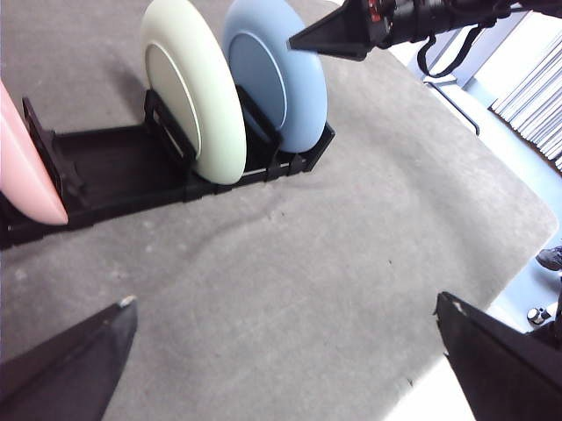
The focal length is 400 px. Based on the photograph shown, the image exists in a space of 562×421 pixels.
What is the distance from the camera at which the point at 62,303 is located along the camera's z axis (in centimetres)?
34.9

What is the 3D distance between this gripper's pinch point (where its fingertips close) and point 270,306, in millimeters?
310

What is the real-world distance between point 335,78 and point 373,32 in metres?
0.471

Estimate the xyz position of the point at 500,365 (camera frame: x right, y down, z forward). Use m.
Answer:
(0.048, 0.035, 0.090)

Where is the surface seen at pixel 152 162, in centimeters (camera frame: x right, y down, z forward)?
(-16.2, -5.8, 47.8)

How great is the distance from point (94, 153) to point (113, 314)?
0.397 m

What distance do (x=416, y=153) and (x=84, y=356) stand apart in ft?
2.452

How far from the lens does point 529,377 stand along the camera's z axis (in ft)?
0.265

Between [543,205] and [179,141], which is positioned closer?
[179,141]

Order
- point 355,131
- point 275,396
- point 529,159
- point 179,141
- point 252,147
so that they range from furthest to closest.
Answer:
1. point 529,159
2. point 355,131
3. point 252,147
4. point 179,141
5. point 275,396

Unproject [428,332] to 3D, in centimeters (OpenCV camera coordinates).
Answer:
(17.5, 15.2, 49.9)

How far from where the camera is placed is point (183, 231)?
1.451 feet

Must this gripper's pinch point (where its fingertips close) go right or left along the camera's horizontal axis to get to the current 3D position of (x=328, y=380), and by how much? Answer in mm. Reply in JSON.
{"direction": "right", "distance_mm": 40}

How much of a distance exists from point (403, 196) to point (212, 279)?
378 millimetres

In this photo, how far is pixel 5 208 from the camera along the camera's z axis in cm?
32.8

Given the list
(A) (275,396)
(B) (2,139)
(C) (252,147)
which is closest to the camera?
(B) (2,139)

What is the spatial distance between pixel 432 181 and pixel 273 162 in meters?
0.348

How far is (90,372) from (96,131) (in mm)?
418

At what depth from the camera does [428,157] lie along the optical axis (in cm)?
77.7

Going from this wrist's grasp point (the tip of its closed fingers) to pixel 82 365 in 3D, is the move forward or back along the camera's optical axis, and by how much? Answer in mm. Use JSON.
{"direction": "back", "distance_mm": 28}

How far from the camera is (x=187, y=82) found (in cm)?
34.6

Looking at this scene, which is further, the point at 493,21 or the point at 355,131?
the point at 355,131

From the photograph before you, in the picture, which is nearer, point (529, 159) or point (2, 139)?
point (2, 139)

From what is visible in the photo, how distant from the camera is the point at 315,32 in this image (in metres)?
0.366

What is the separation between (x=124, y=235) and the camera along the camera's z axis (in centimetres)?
41.2

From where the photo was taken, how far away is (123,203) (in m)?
0.413

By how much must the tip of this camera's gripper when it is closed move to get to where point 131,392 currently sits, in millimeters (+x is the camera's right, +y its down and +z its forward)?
(-129, 119, 205)
